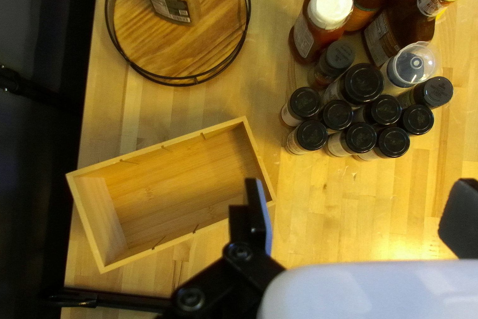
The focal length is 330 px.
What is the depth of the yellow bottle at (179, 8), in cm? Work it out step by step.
Actual span ≈ 7.4 cm
Edge pixels: (153, 8), (200, 8)
Span in pixels = 200 − 153 = 47 px
Depth = focal length × actual span / span in pixels = 330 × 7.4 / 47 = 52.0 cm
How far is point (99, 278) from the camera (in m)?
0.58
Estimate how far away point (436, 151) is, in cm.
56.8
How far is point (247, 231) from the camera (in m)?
0.12
